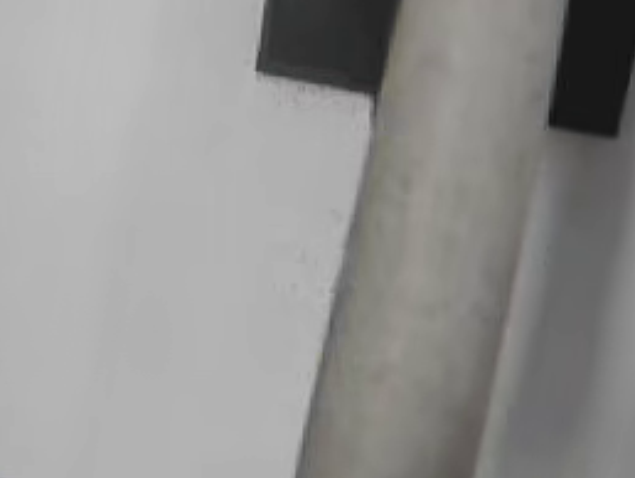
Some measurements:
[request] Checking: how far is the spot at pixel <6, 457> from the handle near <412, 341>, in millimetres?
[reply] About 187 millimetres
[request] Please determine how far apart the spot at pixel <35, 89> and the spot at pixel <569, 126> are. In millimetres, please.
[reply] About 117 millimetres
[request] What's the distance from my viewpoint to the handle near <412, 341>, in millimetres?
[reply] About 124 millimetres
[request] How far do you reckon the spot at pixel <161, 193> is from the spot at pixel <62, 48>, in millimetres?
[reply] About 38 millimetres
